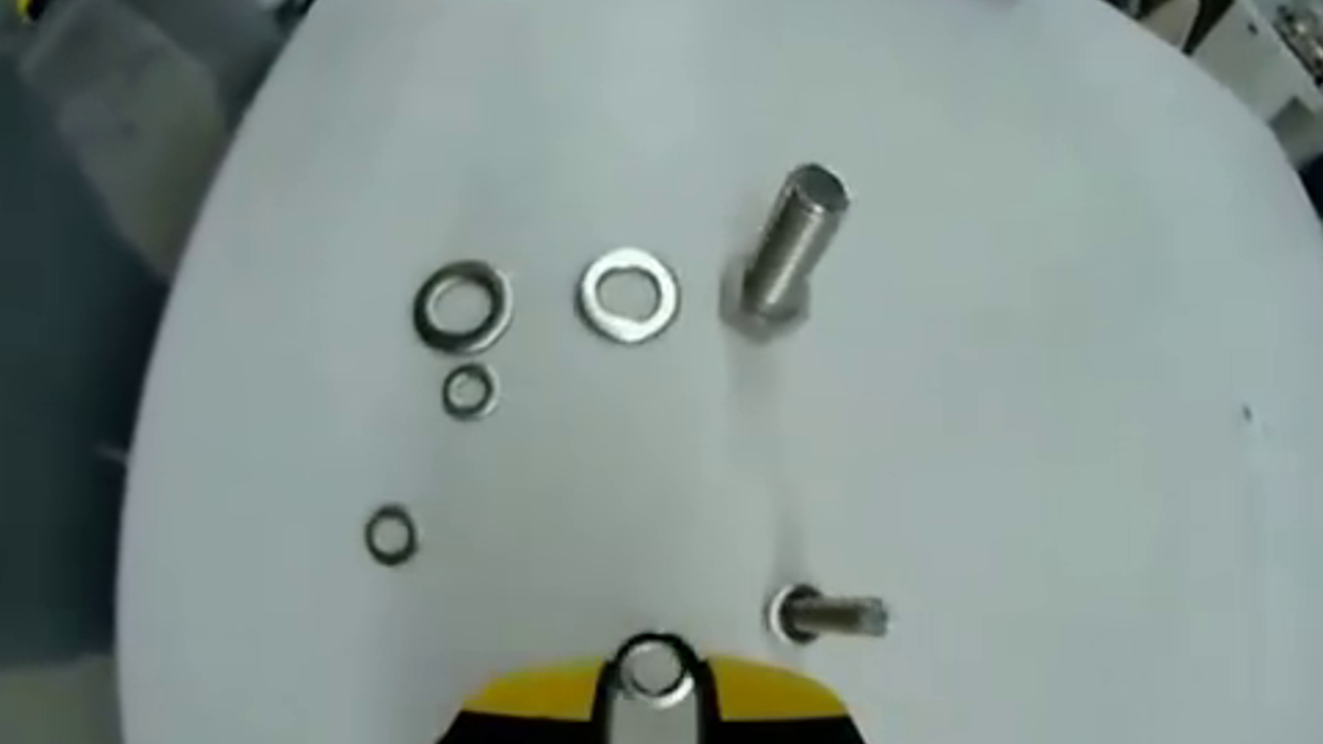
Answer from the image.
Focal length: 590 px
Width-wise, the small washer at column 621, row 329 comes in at 3 cm.
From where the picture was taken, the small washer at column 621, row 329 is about 19 cm away.
